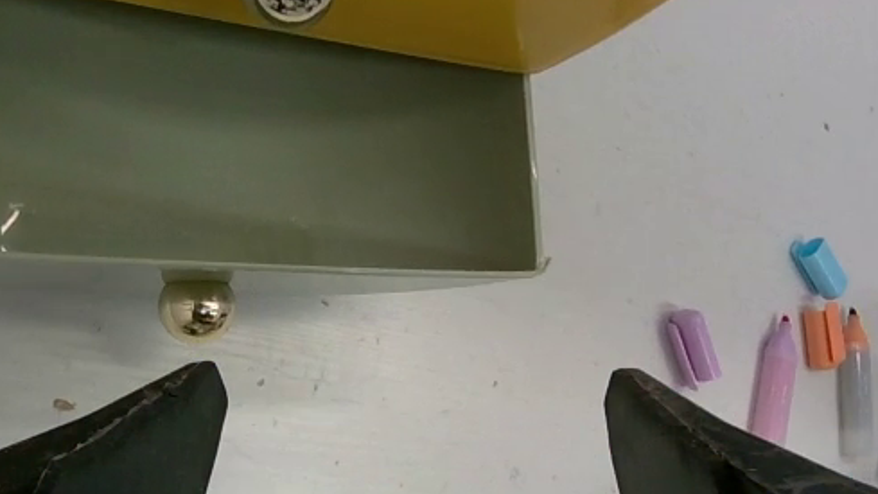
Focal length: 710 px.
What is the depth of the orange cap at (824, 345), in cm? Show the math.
True span ~ 4.0 cm
Edge pixels: (821, 310), (827, 369)
Span in pixels = sqrt((827 - 821)**2 + (369 - 310)**2) = 59 px
Depth = focal length * true span / span in pixels = 710 * 4.0 / 59 = 48.1 cm
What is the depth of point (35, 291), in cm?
24.5
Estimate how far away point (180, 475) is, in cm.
12.9
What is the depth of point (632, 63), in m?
0.416
